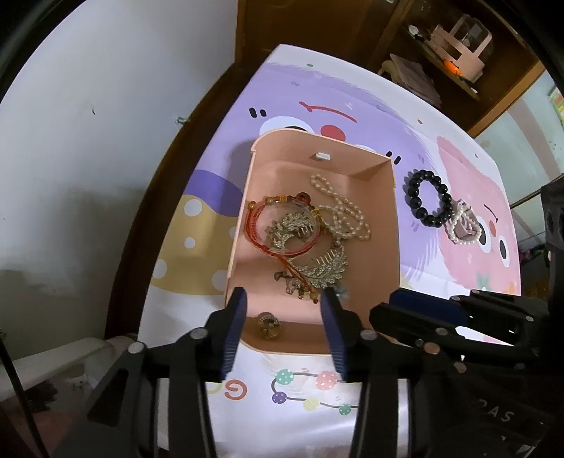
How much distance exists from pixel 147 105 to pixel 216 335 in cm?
83.2

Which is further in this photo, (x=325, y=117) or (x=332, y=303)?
(x=325, y=117)

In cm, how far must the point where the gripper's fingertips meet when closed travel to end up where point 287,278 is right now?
4.9

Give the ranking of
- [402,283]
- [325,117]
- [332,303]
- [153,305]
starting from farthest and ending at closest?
[325,117]
[402,283]
[153,305]
[332,303]

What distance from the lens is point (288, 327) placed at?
16.7 centimetres

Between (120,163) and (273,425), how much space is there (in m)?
0.78

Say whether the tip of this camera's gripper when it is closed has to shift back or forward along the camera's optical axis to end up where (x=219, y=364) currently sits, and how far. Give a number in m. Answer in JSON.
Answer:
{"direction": "back", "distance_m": 0.065}

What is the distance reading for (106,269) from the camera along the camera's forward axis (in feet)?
1.97

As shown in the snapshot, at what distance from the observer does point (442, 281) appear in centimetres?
20.8

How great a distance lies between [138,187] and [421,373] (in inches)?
36.29

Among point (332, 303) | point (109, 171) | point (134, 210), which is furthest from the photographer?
point (134, 210)

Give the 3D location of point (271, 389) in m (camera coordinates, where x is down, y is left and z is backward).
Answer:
(0.126, 0.008, -0.151)

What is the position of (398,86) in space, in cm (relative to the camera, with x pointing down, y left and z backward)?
(-33.0, -25.5, -32.9)

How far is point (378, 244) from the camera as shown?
0.18 meters

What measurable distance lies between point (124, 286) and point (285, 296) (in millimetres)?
820

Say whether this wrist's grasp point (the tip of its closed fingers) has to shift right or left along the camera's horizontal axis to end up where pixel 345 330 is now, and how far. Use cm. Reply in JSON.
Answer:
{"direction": "right", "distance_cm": 2.7}

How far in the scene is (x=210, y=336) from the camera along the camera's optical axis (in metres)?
0.08

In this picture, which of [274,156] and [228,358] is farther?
[274,156]

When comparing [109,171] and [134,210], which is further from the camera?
[134,210]

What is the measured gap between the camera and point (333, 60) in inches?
12.27

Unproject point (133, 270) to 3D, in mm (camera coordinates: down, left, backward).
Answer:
(125, 580, -711)

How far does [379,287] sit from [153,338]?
0.20 meters

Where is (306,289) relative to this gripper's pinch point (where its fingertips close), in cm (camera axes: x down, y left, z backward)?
(0.5, -2.1, -3.6)

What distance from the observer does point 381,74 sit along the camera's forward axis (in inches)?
36.30

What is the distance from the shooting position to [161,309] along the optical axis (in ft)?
0.51

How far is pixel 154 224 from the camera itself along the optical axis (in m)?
0.78

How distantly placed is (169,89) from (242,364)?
0.95 m
